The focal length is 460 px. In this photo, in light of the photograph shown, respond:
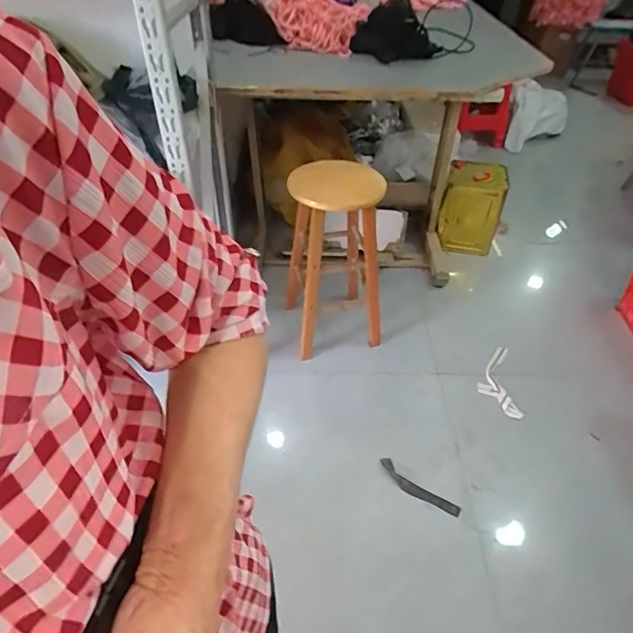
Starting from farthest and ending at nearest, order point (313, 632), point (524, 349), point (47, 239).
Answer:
1. point (524, 349)
2. point (313, 632)
3. point (47, 239)

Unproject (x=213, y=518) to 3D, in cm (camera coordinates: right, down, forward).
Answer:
(-5.5, 10.8, 24.7)

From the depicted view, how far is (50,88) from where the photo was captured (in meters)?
0.166

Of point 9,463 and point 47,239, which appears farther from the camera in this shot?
point 47,239

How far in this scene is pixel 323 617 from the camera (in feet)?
3.449

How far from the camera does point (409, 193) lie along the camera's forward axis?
197.7cm

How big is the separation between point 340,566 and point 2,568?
1116 mm

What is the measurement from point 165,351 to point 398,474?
3.750 feet

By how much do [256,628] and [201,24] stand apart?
1.313 metres

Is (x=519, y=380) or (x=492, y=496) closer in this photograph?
(x=492, y=496)

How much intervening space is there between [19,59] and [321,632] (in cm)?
118.4

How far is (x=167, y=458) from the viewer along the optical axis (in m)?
0.279

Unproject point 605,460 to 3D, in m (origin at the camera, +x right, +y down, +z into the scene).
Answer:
(0.867, 0.432, 1.379)

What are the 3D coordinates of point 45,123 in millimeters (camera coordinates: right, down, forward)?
(-96, -69, 163)

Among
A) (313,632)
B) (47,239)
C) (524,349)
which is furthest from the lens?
(524,349)

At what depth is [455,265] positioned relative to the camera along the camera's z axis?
79.63 inches

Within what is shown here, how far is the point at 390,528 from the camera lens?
1.187 m

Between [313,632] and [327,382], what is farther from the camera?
[327,382]

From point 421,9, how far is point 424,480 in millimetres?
2179

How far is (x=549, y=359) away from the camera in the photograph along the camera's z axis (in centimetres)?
164.6

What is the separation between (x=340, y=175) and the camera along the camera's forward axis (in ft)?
4.351

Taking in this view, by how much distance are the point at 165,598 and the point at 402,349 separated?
1497 mm

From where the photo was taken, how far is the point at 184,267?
0.252 metres
